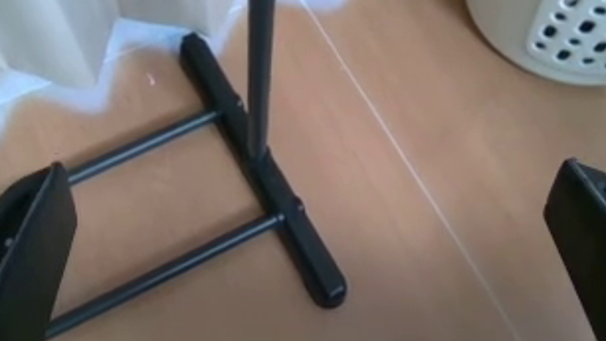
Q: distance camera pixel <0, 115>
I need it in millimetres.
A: 850 mm.
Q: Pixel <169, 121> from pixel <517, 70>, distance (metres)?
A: 0.491 m.
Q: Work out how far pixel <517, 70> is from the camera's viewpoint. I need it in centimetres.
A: 93.9 cm.
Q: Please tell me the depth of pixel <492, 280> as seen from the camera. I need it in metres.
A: 0.805 m.
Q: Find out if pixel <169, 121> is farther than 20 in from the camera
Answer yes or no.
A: Yes.
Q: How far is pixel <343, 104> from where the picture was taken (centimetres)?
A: 89.5 cm.
